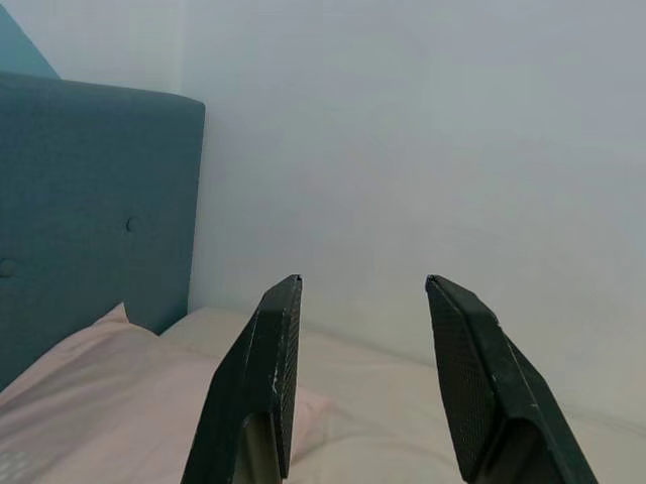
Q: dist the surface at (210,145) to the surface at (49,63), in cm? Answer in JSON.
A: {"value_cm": 31.7}
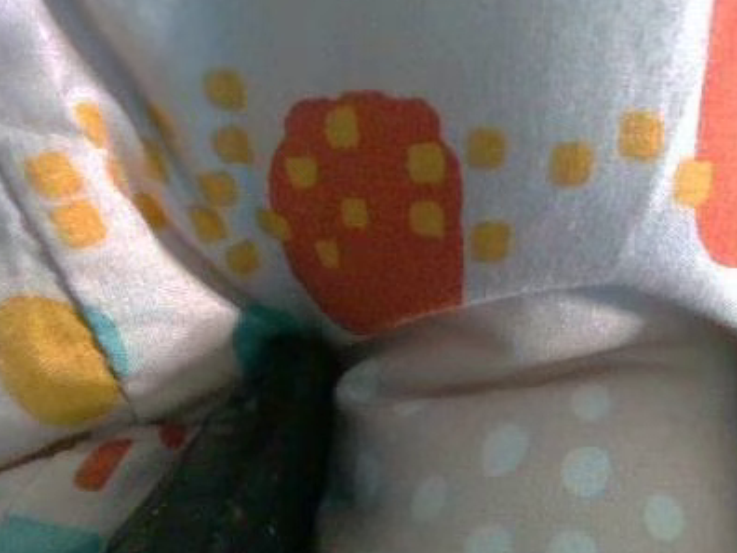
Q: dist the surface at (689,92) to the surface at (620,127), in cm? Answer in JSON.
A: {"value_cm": 0.7}
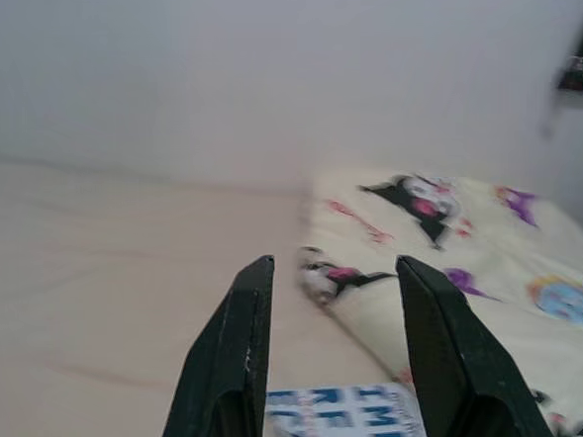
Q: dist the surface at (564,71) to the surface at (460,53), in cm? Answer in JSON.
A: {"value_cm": 24.6}
